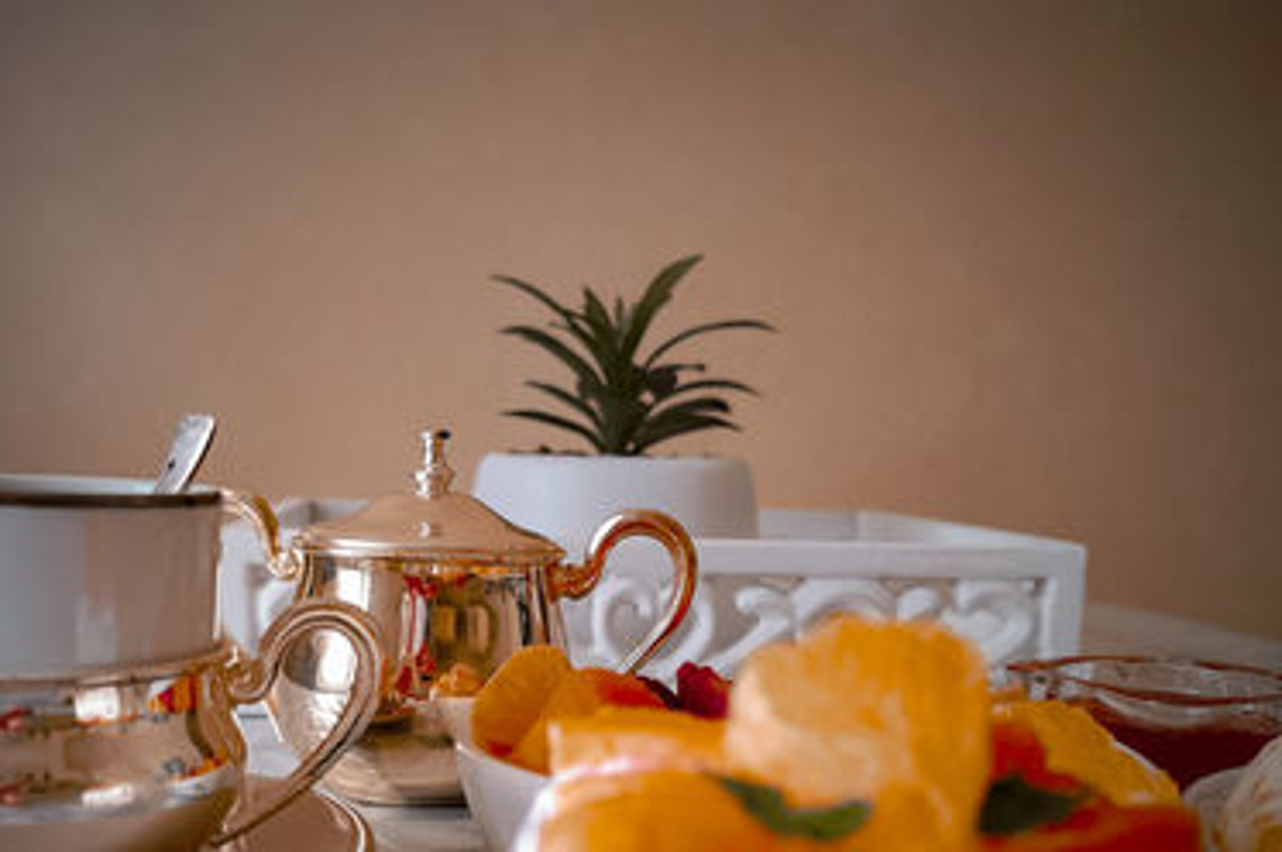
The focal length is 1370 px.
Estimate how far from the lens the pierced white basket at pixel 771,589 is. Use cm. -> 52.2cm
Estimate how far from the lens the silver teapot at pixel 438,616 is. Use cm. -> 36.7cm
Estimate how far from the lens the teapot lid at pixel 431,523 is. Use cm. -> 37.7cm
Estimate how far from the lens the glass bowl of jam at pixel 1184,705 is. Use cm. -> 36.0cm
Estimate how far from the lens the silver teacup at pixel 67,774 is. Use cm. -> 25.7cm
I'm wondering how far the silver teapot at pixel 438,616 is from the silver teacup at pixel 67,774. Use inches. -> 5.0in
